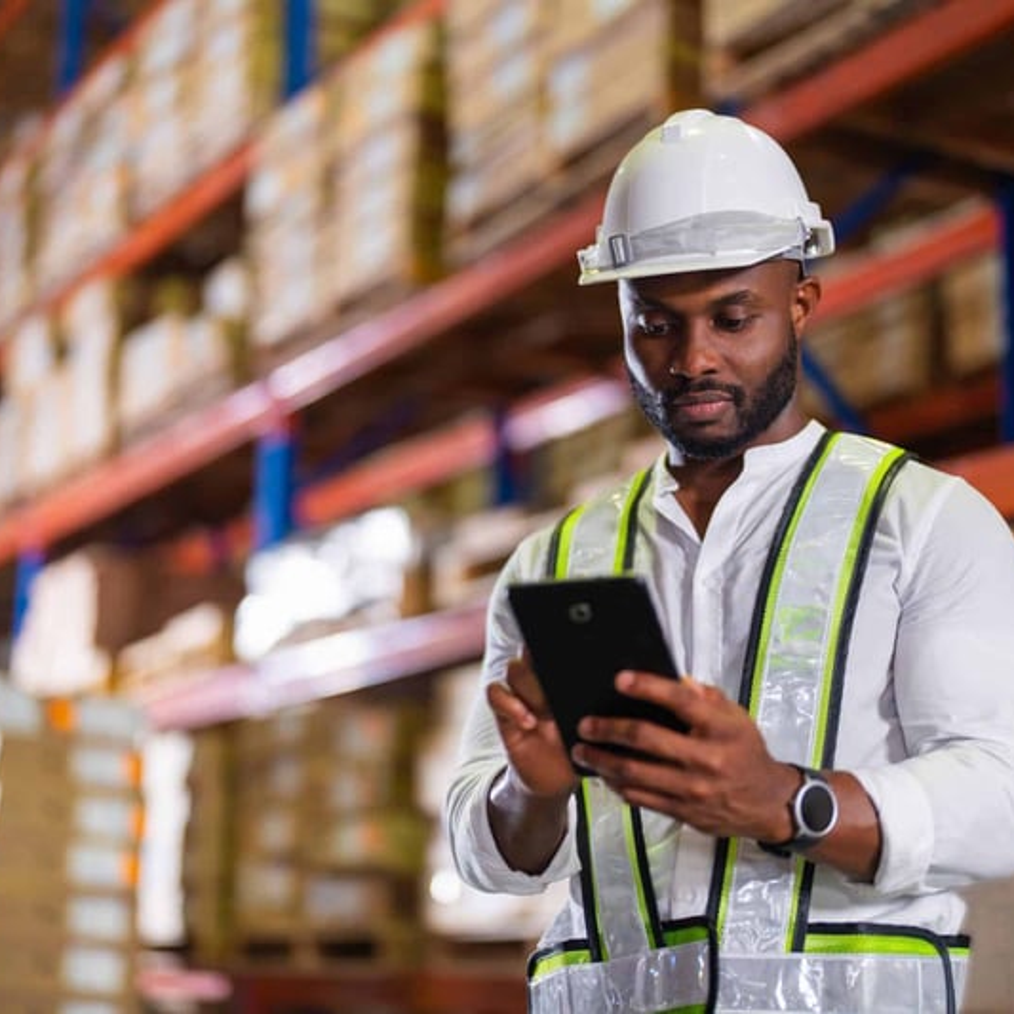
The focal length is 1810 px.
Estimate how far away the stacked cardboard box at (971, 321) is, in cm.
578.9
